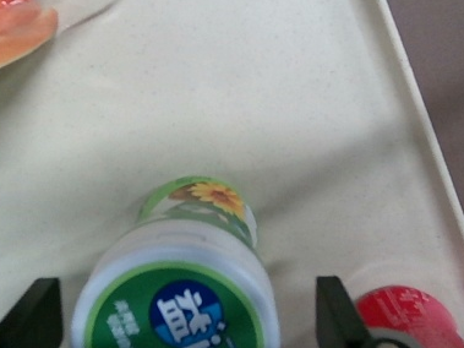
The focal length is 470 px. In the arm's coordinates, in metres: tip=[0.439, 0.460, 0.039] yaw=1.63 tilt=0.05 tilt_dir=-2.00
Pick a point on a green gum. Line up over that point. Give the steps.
Green gum: pixel (181, 320)
Spot straight below the gripper: (192, 285)
Gap right in the image ~ 0.001 m
Gap up in the image ~ 0.007 m (as if seen from straight overhead; perspective puts the point's pixel below the landing spot)
Image right, in the arm's axes = (cos(yaw), sin(yaw)) = (cos(1.63), sin(1.63)) = (-0.059, 0.998)
Image up, in the arm's axes = (-sin(yaw), cos(yaw)) = (-0.998, -0.059)
Move = gap right * image right + gap up * image up = 0.001 * (-0.059, 0.998) + 0.007 * (-0.998, -0.059) = (-0.007, 0.001) m
Goal = tip + move = (0.439, 0.460) + (-0.007, 0.001) = (0.432, 0.461) m
Length of the move = sqrt((-0.007)**2 + 0.001**2) = 0.007 m
Lined up before moving (within 0.02 m)? 0.007 < 0.02, so yes
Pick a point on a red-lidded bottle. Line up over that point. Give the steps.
Red-lidded bottle: pixel (411, 320)
Spot straight below the gripper: (192, 285)
Gap right in the image ~ 0.081 m
Gap up in the image ~ -0.029 m
Image right, in the arm's axes = (cos(yaw), sin(yaw)) = (cos(1.63), sin(1.63)) = (-0.059, 0.998)
Image up, in the arm's axes = (-sin(yaw), cos(yaw)) = (-0.998, -0.059)
Move = gap right * image right + gap up * image up = 0.081 * (-0.059, 0.998) + (-0.029) * (-0.998, -0.059) = (0.024, 0.083) m
Goal = tip + move = (0.439, 0.460) + (0.024, 0.083) = (0.463, 0.543) m
Length of the move = sqrt(0.024**2 + 0.083**2) = 0.086 m
Lined up before moving (within 0.02 m)? 0.086 >= 0.02, so no
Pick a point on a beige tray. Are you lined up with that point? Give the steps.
Beige tray: pixel (229, 49)
Spot straight below the gripper: (192, 285)
Gap right in the image ~ 0.012 m
Gap up in the image ~ 0.078 m
Image right, in the arm's axes = (cos(yaw), sin(yaw)) = (cos(1.63), sin(1.63)) = (-0.059, 0.998)
Image up, in the arm's axes = (-sin(yaw), cos(yaw)) = (-0.998, -0.059)
Move = gap right * image right + gap up * image up = 0.012 * (-0.059, 0.998) + 0.078 * (-0.998, -0.059) = (-0.079, 0.007) m
Goal = tip + move = (0.439, 0.460) + (-0.079, 0.007) = (0.360, 0.467) m
Length of the move = sqrt((-0.079)**2 + 0.007**2) = 0.079 m
Lined up (within 0.02 m)? 0.079 >= 0.02, so no
